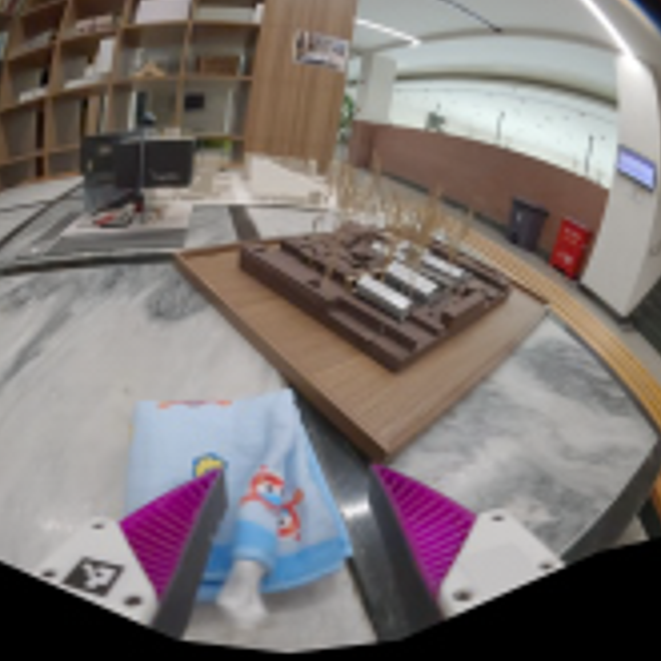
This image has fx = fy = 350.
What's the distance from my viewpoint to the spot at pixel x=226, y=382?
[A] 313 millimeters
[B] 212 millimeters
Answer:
A
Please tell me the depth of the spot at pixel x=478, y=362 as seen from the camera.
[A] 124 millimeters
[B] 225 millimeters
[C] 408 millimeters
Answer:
C
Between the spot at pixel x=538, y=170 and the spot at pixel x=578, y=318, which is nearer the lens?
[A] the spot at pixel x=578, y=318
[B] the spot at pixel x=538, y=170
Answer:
A
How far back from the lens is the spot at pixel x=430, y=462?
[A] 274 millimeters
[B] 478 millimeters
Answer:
A
